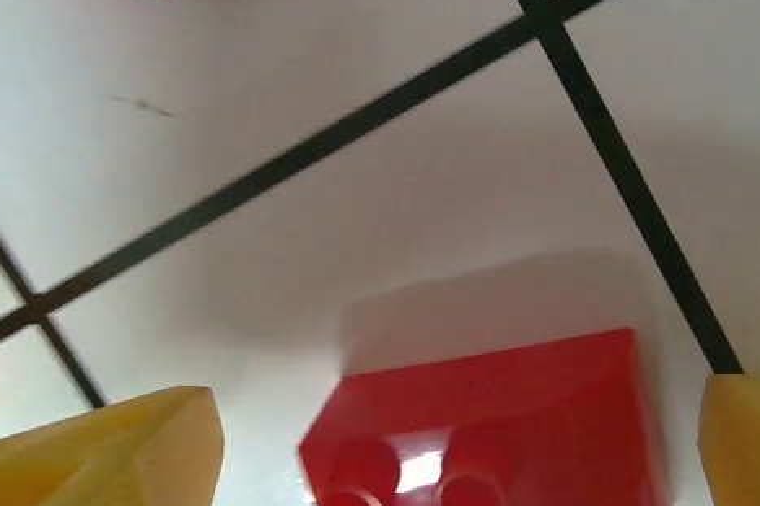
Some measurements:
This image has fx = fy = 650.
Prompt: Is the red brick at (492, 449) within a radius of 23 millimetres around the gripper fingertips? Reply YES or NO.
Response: YES

